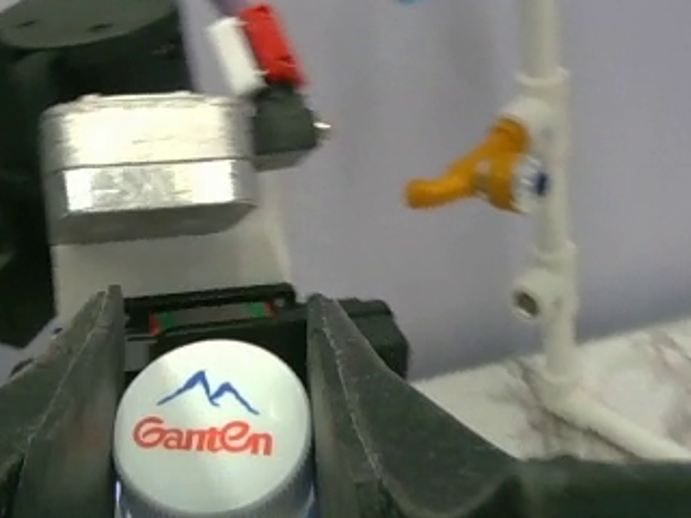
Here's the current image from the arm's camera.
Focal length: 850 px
Determine whether point (48,406) is positioned at a distance of less than 20 cm from the camera. (Y/N) Y
Which of point (93,465) and point (337,108) is the camera farther from? point (337,108)
From the camera, how far is point (16,227)? 29 cm
Roughly how far is point (633,307) from point (16,227) in the actual scene? 74 cm
Distance from camera: which is greater, point (11,309) or point (670,266)? point (670,266)
How far into the scene is point (633,307), counting from the camera? 90 cm
How far does point (93,465) sit from point (11,309)? 20 cm
distance point (670,266) and point (48,406) 86 cm
